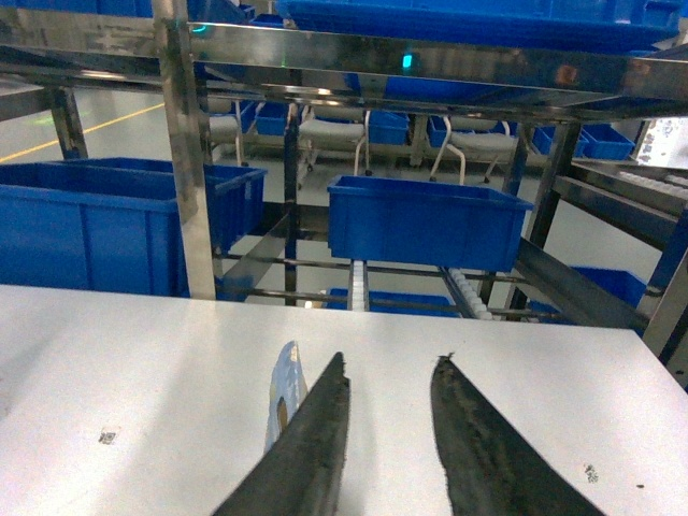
Query: The bag seen at 282,403 — how much sideways and how much up or down to line up? No need to be exact.
Result: Left by 0.06 meters, down by 0.15 meters.
Query: If the gripper moves 0.2 meters in the direction it points, is it still short of the bag seen at 282,403, or not?
Result: No.
